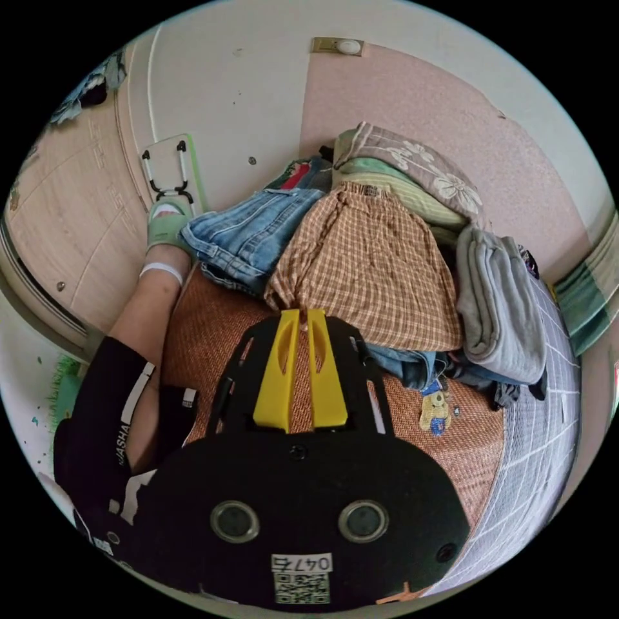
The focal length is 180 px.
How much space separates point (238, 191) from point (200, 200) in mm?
265

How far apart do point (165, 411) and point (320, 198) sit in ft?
1.295

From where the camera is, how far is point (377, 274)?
22.7 cm

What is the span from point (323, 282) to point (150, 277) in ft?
1.066

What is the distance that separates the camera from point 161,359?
0.205 meters

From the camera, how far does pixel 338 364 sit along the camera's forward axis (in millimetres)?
81

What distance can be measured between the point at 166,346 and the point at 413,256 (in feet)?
1.340

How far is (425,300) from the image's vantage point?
0.710 ft

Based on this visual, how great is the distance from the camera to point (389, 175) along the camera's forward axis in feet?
0.966

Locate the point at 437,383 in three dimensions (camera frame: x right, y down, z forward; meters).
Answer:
(0.193, 0.108, 0.228)

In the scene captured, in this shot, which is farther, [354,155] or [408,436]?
[354,155]

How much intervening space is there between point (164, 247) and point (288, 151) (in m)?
0.664

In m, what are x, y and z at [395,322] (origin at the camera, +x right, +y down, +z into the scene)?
(0.093, 0.009, 0.191)

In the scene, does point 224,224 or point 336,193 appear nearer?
point 224,224

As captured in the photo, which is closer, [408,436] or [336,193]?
[408,436]

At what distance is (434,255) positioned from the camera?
0.829 feet

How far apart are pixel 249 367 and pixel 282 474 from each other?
0.049 m

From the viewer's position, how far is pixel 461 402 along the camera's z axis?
0.705 ft

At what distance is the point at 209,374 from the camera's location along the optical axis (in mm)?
204

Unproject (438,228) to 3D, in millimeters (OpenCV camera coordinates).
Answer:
(306, -207, 350)

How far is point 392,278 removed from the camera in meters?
0.227
